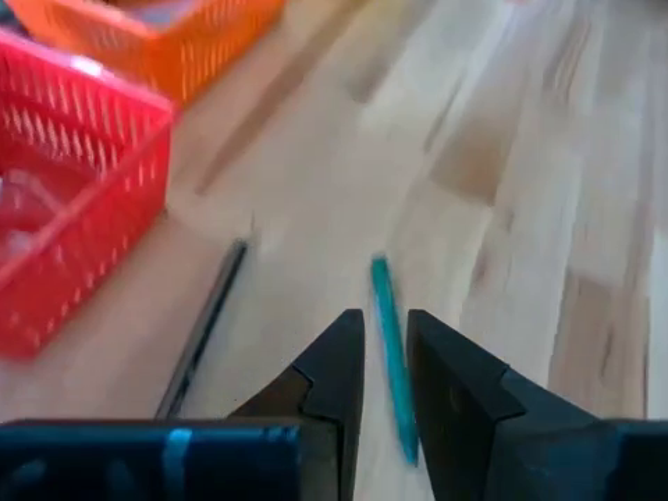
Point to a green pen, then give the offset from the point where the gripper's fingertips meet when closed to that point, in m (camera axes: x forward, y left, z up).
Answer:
[388, 354], offset (0.076, -0.008, -0.023)

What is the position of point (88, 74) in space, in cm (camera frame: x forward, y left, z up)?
(17.9, 9.6, 6.9)

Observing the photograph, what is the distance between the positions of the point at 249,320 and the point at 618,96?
0.30m

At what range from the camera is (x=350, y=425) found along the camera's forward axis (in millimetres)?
65

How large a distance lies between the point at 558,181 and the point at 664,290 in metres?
0.08

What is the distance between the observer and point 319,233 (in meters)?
0.22

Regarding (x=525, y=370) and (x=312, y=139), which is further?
(x=312, y=139)

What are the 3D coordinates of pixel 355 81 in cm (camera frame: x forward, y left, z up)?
(28.6, -1.4, 10.7)

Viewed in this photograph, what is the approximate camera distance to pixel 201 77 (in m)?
0.26

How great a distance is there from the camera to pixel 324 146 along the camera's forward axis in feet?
0.82

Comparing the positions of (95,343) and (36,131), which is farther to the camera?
(36,131)

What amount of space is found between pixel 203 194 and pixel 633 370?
0.21 m

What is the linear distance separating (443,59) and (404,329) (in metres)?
0.21

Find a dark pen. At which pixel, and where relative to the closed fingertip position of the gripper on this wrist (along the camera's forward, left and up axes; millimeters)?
(203, 341), offset (72, 66, -16)

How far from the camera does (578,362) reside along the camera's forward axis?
0.631ft

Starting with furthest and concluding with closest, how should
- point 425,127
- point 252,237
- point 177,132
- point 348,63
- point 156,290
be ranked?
point 348,63 → point 425,127 → point 177,132 → point 252,237 → point 156,290

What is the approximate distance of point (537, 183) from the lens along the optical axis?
253 millimetres

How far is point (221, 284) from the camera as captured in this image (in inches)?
7.70

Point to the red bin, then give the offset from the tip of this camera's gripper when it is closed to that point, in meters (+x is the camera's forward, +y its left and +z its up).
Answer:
(28, 209), offset (0.095, 0.150, 0.038)

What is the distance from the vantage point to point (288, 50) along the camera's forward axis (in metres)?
0.30
